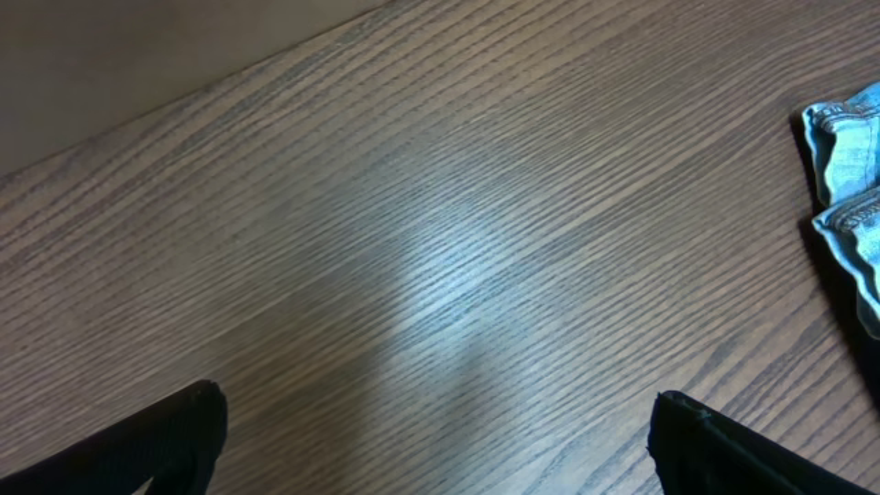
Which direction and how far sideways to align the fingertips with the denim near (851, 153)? 23.0cm to the right, approximately.
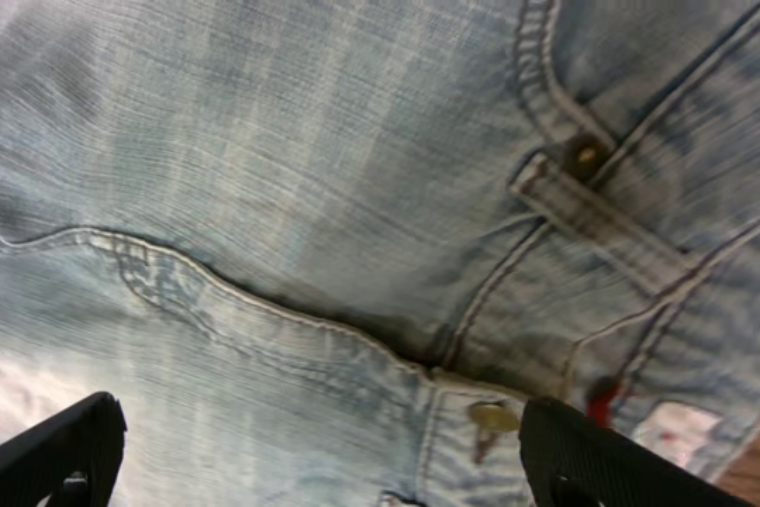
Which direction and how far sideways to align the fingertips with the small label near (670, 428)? 11.9cm to the right, approximately.
